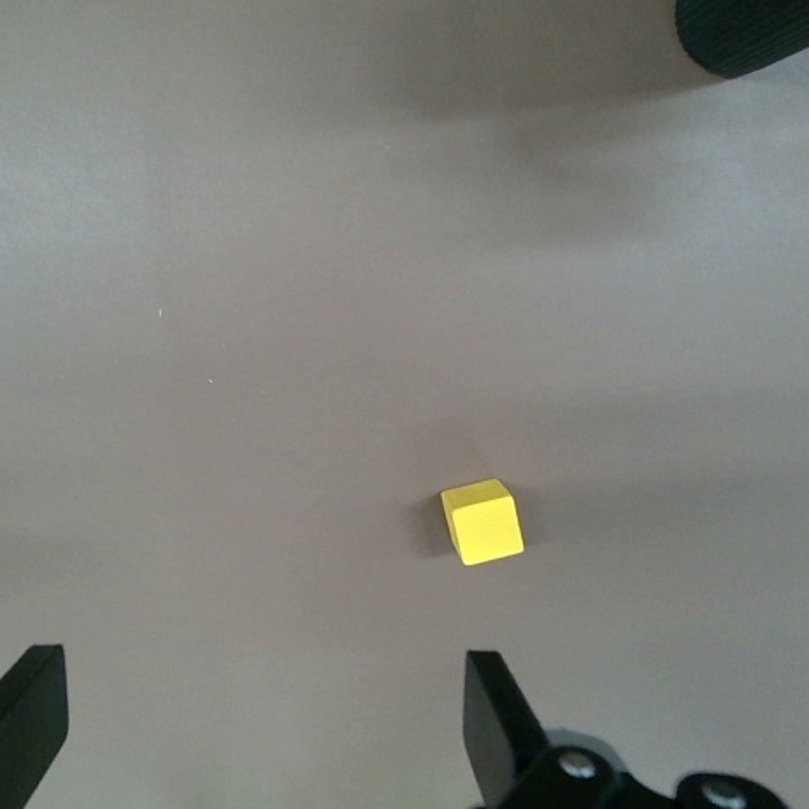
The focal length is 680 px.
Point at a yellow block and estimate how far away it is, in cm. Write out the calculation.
Position in the image: (481, 518)
Edge pixels: (473, 483), (492, 558)
Size in pixels = sqrt((492 - 473)**2 + (558 - 483)**2) = 77 px
Real size ~ 6.3 cm
Distance from the camera = focal length * real size / size in pixels = 680 * 6.3 / 77 = 55.6 cm
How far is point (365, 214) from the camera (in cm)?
53.1
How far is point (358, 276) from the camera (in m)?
0.541
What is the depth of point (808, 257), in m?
0.534
